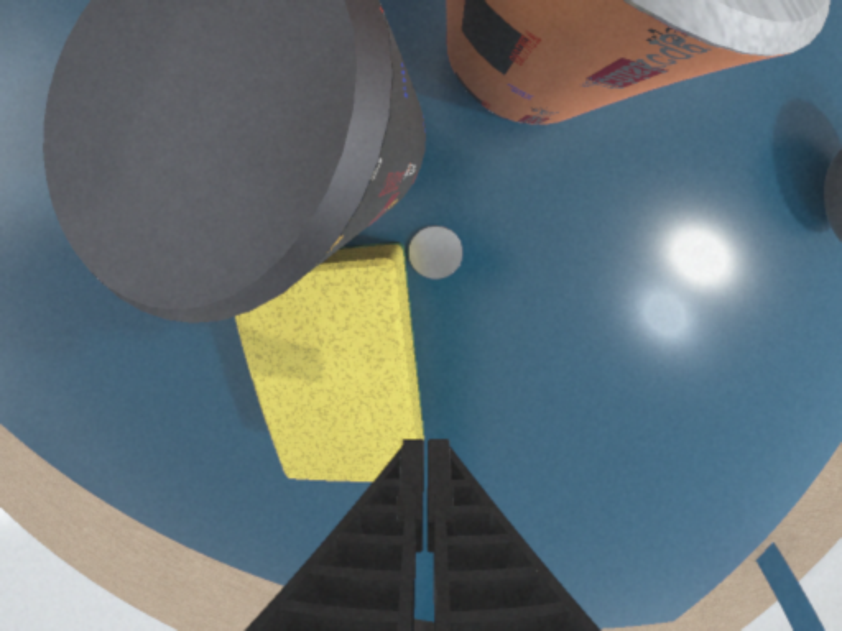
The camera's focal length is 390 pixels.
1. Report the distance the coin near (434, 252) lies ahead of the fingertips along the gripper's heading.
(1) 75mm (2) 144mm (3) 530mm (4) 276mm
1
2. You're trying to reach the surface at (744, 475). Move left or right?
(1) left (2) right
2
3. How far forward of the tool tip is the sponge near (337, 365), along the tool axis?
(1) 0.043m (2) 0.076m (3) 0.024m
1
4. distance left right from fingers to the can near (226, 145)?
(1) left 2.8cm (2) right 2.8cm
1
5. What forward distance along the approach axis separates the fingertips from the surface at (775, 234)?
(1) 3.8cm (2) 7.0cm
2
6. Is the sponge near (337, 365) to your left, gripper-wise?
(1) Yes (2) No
1
